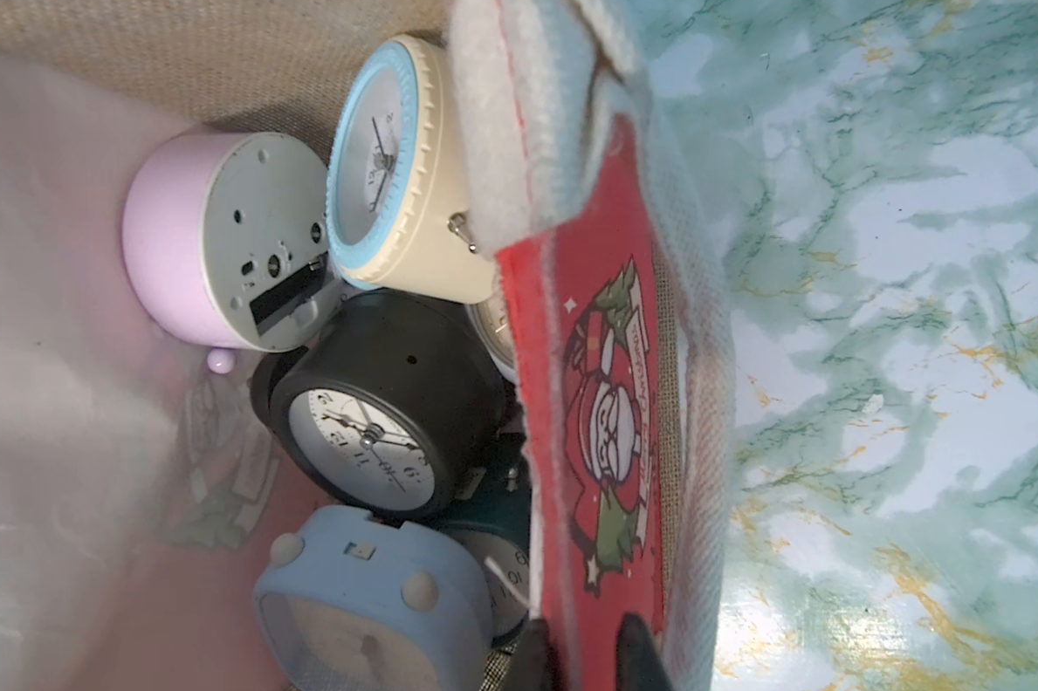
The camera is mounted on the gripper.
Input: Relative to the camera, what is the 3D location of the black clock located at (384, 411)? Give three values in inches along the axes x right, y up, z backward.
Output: (-2.5, -1.2, -8.8)
